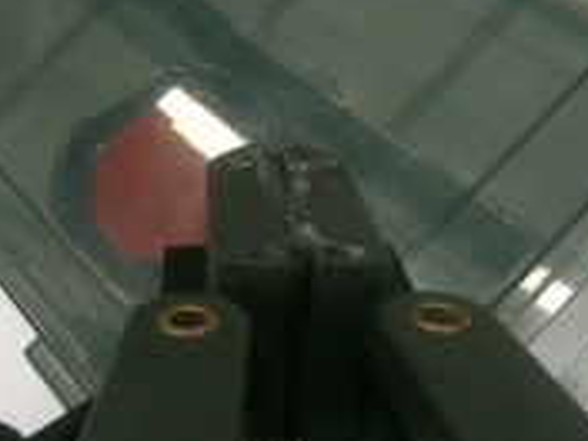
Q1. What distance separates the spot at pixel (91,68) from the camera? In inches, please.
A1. 8.0 in

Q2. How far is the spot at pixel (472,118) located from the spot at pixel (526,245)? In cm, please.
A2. 3.2 cm

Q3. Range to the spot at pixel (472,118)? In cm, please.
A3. 16.8 cm

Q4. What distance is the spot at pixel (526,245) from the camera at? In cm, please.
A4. 15.5 cm

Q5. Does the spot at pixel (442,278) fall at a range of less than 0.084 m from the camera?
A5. No

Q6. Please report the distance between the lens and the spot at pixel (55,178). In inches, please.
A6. 7.6 in

